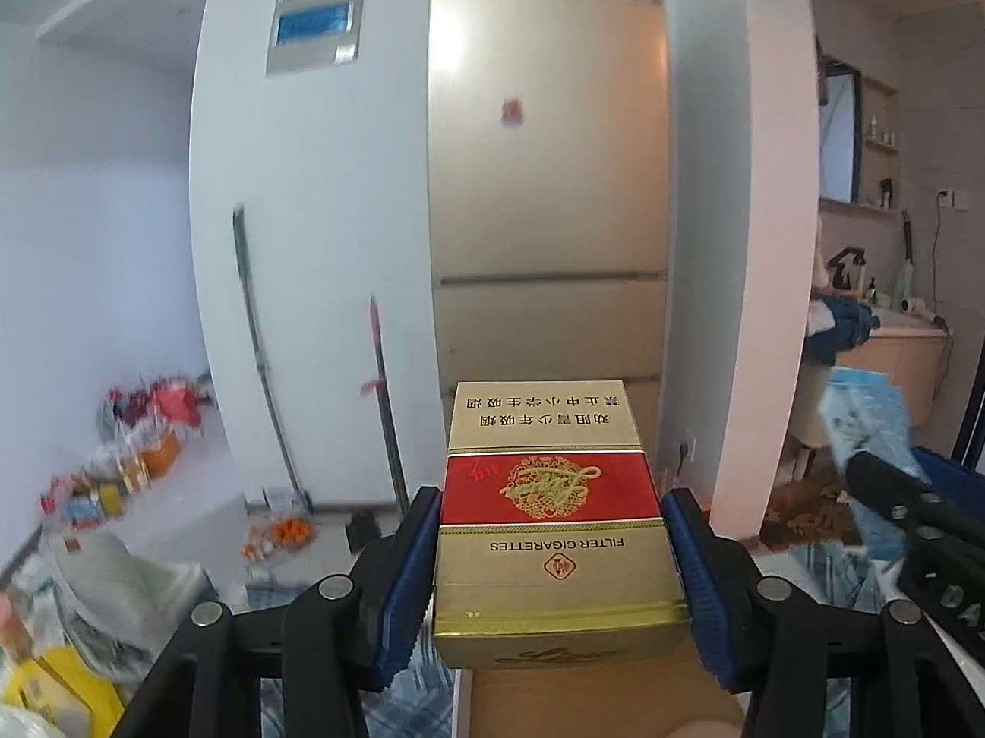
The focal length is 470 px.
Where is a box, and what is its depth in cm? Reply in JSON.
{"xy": [557, 567], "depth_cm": 10.1}
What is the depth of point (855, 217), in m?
1.56
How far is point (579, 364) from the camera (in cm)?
105.6
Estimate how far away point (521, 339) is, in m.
1.01
